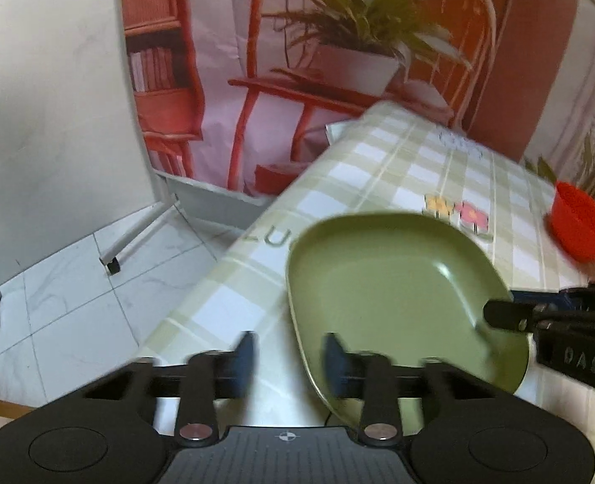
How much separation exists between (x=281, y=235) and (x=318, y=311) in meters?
0.068

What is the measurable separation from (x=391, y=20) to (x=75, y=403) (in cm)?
53.4

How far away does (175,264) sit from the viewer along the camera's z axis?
898 mm

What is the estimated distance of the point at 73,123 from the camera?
0.654 metres

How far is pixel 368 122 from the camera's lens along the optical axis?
39.8 centimetres

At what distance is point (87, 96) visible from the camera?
0.636m

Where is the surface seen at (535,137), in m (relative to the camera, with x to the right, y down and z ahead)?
(0.398, -0.183, 0.395)

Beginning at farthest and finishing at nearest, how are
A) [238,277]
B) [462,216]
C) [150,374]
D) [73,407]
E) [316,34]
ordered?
1. [316,34]
2. [462,216]
3. [238,277]
4. [150,374]
5. [73,407]

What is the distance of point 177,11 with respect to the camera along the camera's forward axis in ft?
1.454

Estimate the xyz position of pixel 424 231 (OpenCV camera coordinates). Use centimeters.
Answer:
(9.0, -0.8, 21.3)

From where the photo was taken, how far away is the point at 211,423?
5.9 centimetres

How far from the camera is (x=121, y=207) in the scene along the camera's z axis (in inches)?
37.46

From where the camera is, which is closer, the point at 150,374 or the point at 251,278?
the point at 150,374

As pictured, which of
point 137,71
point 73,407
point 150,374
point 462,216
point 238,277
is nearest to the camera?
point 73,407

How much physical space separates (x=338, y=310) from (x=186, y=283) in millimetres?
765

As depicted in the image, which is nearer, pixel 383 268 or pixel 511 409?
pixel 511 409

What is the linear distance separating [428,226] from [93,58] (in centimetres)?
84.3

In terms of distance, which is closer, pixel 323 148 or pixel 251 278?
pixel 251 278

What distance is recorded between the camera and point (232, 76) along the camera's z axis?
1.793 feet

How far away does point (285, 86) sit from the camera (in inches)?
21.63

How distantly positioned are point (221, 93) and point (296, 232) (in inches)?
19.12

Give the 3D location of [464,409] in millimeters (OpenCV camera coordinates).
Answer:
(41, 39, 60)

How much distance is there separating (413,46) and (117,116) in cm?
76.4
